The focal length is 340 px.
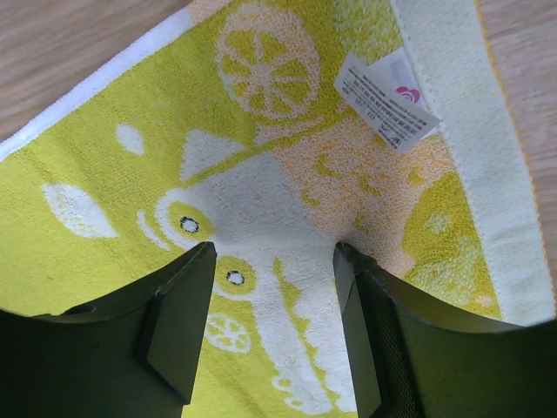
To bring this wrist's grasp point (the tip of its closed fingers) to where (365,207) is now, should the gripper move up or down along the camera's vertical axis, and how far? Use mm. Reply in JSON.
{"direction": "up", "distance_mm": 18}

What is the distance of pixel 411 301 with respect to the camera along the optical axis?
0.082 m

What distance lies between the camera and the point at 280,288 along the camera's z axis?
17.1cm

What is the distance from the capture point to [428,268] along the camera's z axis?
5.66 inches

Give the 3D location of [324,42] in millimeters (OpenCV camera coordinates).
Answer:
(14, -54, 109)

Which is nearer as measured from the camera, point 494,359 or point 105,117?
point 494,359

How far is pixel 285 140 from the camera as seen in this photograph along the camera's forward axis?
0.130 m

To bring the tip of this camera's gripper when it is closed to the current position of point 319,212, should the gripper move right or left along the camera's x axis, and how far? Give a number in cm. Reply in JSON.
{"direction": "right", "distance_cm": 1.9}

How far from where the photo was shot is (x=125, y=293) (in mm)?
86

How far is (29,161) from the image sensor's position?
15.9 centimetres

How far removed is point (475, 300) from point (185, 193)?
0.443ft

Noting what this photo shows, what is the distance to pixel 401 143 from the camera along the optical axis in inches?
4.77

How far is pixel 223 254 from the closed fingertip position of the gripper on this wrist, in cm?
3.1

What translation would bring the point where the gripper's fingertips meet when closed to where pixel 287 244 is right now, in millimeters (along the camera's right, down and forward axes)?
(6, -2, 6)

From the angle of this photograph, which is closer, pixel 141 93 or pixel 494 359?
pixel 494 359

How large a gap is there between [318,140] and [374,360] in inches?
3.02

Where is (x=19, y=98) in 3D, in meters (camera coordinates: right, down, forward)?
(-0.112, -0.047, 0.145)

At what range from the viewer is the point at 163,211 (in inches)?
6.27

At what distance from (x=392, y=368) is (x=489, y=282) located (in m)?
0.090

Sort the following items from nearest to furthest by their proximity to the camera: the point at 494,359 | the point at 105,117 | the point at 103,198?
1. the point at 494,359
2. the point at 105,117
3. the point at 103,198

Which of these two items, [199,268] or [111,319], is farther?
[199,268]

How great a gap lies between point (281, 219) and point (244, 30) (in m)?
0.074

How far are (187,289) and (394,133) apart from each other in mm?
88

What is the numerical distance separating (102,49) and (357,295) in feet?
0.417

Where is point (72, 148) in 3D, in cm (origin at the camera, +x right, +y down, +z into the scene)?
(-9.2, -2.7, 15.0)

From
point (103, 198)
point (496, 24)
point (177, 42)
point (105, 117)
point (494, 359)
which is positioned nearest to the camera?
point (494, 359)

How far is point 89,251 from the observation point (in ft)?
0.604
